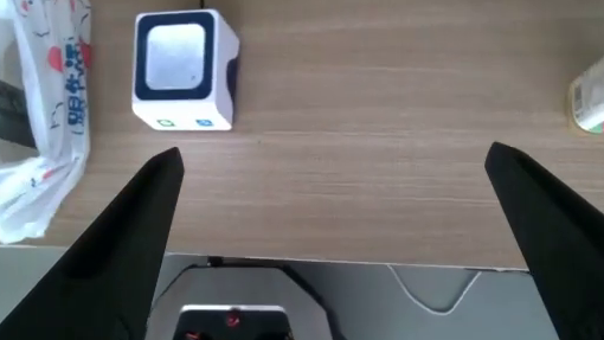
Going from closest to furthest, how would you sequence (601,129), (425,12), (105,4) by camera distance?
(601,129) → (425,12) → (105,4)

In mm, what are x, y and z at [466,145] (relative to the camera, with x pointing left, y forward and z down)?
(-167, 394, -25)

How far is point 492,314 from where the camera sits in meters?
1.026

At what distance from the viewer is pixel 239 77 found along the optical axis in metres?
0.448

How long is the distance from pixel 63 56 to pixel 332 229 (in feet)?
1.121

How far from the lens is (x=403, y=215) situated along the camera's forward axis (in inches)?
15.36

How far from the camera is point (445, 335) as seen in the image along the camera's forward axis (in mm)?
1030

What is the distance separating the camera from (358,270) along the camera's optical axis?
109.9 centimetres

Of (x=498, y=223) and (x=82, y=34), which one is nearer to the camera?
(x=498, y=223)

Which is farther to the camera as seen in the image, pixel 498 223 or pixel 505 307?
pixel 505 307

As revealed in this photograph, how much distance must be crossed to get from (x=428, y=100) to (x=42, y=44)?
399mm

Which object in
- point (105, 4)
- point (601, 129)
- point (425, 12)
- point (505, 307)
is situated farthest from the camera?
point (505, 307)

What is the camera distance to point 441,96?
407 mm

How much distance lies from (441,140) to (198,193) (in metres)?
0.265

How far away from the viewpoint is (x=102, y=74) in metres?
0.478

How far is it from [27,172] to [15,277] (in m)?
1.183

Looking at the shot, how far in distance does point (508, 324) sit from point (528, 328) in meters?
0.051

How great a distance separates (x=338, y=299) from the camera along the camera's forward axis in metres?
1.092

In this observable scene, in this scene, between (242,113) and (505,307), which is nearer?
(242,113)

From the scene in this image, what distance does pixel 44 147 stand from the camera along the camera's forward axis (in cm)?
37.7

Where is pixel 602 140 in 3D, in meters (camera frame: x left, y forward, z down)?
(-0.292, 0.375, -0.029)

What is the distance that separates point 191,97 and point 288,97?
0.106 m

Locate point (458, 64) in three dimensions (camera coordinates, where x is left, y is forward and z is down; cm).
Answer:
(-16.6, 41.1, -11.2)
